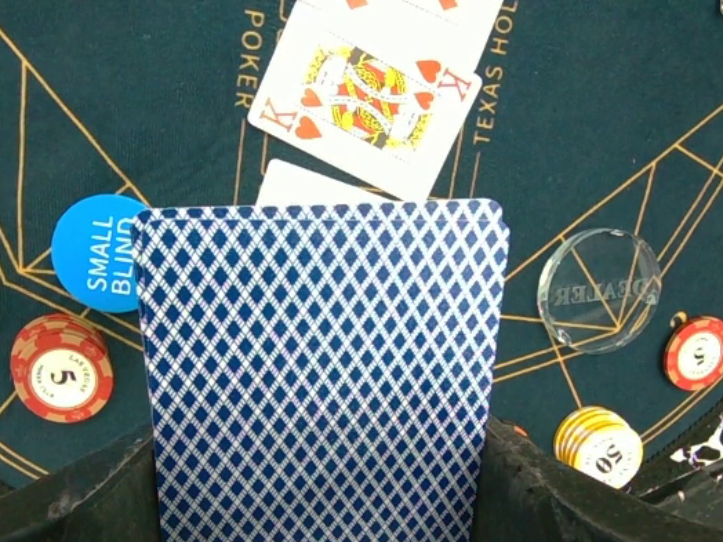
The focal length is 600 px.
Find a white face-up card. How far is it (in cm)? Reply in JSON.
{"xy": [366, 102], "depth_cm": 25.7}
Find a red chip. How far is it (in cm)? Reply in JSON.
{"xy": [698, 350], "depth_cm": 31.7}
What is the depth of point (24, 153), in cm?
23.9
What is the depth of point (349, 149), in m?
0.26
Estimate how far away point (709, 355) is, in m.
0.32
